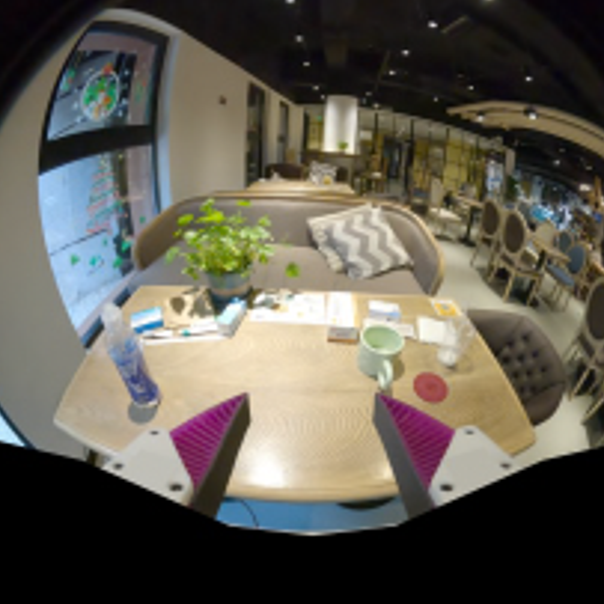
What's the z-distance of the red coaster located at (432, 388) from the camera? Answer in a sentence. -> From the lens, the red coaster located at (432, 388) is about 52.5cm away.
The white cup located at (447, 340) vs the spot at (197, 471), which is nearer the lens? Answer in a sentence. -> For the white cup located at (447, 340) versus the spot at (197, 471), closer to the camera is the spot at (197, 471).
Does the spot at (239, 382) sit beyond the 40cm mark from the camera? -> Yes.
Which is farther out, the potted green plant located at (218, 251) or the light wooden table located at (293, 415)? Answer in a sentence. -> Of the potted green plant located at (218, 251) and the light wooden table located at (293, 415), the one farther from the camera is the potted green plant.
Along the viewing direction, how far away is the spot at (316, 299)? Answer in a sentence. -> From the lens, the spot at (316, 299) is about 82.3cm away.
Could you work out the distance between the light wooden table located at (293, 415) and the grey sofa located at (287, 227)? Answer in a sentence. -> The light wooden table located at (293, 415) and the grey sofa located at (287, 227) are 140.0cm apart.
